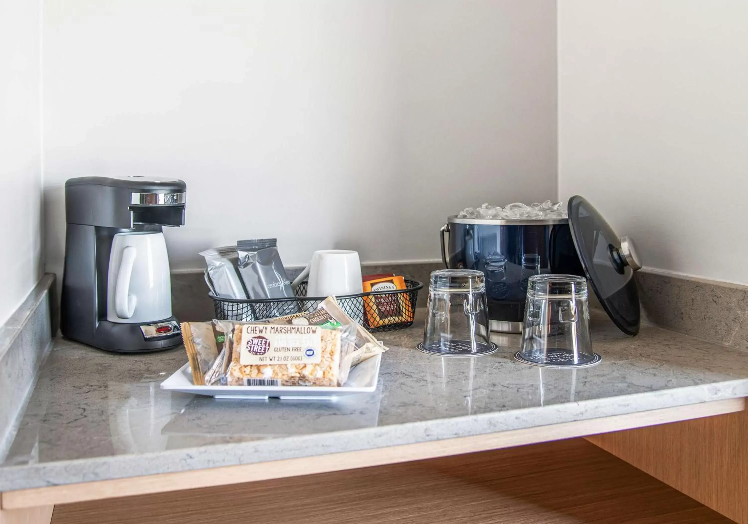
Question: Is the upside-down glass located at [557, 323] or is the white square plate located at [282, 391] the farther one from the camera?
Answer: upside-down glass

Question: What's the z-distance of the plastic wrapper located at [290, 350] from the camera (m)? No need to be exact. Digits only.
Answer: 0.79

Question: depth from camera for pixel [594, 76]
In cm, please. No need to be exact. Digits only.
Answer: 116

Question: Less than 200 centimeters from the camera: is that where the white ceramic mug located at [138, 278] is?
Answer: yes

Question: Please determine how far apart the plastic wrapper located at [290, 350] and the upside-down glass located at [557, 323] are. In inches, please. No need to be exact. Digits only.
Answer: 11

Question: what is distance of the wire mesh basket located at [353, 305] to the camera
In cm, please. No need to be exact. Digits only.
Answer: 102

